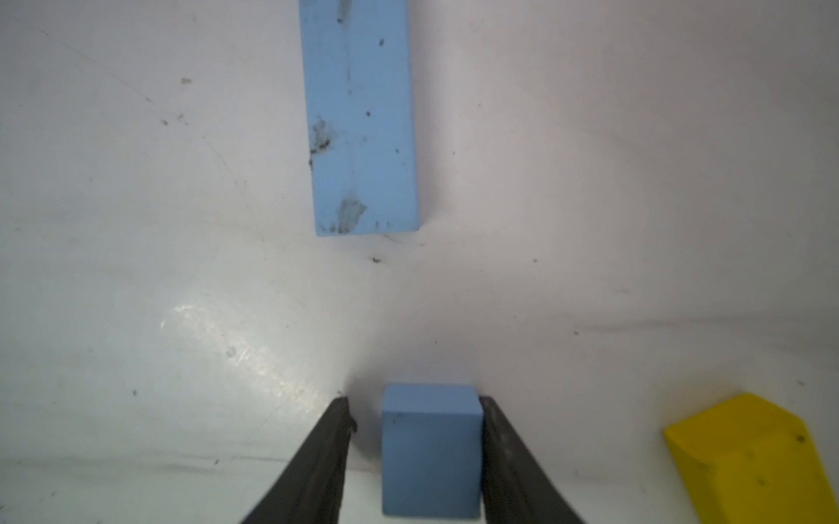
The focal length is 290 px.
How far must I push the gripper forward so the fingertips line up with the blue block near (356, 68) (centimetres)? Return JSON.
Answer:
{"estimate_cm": 2.8}
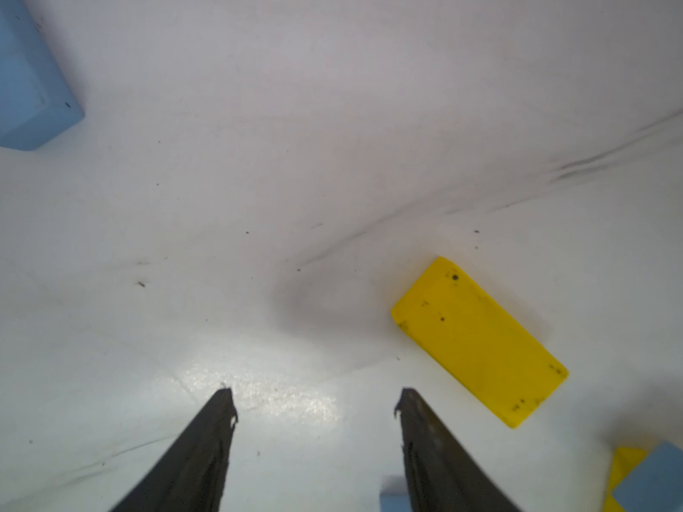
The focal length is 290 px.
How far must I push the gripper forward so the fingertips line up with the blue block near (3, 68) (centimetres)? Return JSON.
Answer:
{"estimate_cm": 5.1}
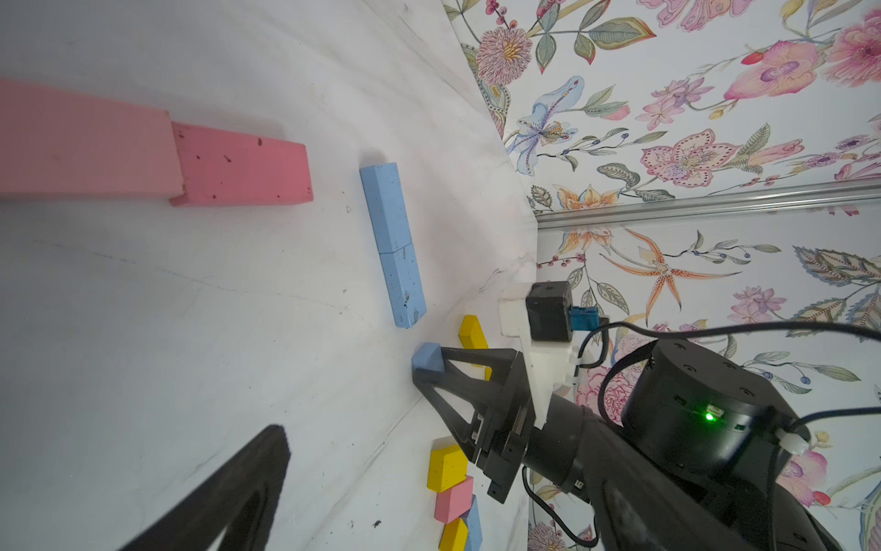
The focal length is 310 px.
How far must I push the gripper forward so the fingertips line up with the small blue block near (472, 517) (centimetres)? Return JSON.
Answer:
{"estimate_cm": 12.7}
